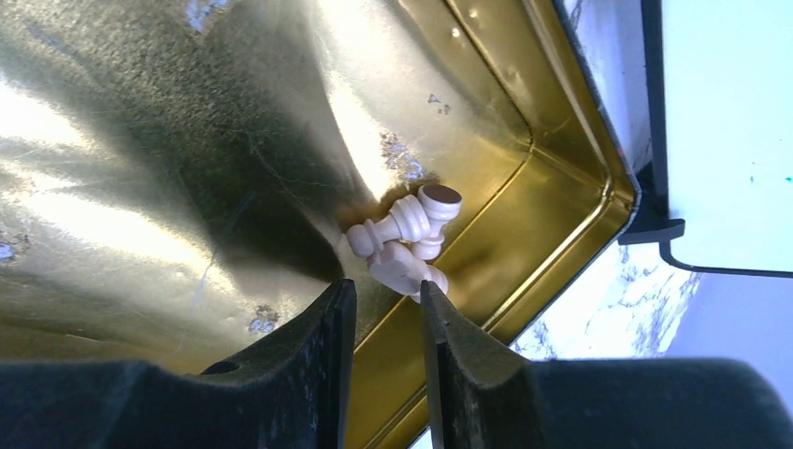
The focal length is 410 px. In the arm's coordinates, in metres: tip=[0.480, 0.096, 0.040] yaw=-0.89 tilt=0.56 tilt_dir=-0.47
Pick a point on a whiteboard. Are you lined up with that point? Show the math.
Whiteboard: at (728, 36)
Spot straight below the gripper: (384, 278)
Offset right in the image ≈ 0.109 m
Offset up in the image ≈ 0.075 m
Image right, in the arm's axes = (cos(yaw), sin(yaw)) = (cos(-0.89), sin(-0.89)) = (0.629, -0.777)
Image up, in the arm's axes = (-sin(yaw), cos(yaw)) = (0.777, 0.629)
Move = offset right × image right + offset up × image up = 0.109 × (0.629, -0.777) + 0.075 × (0.777, 0.629) = (0.127, -0.038) m
Target = tip + move = (0.480, 0.096) + (0.127, -0.038) = (0.607, 0.058) m
Distance to move = √(0.127² + (-0.038)²) = 0.133 m
Lined up (within 0.02 m)? 0.133 ≥ 0.02, so no
